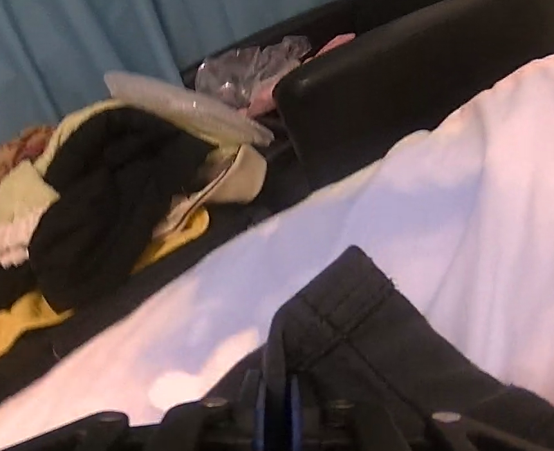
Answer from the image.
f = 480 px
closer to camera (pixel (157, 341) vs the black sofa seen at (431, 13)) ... pixel (157, 341)
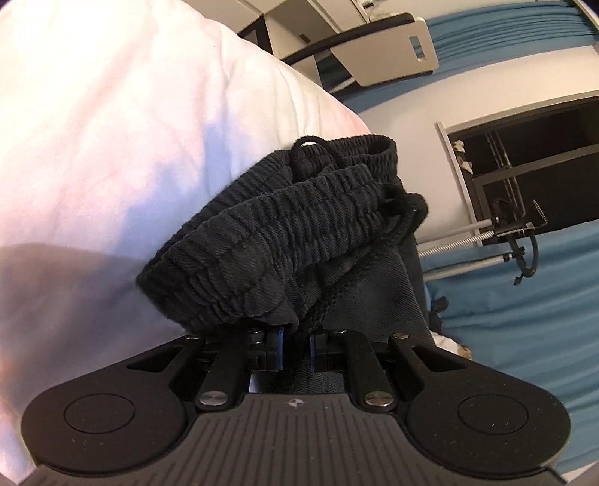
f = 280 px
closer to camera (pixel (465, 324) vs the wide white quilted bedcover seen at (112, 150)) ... wide white quilted bedcover seen at (112, 150)
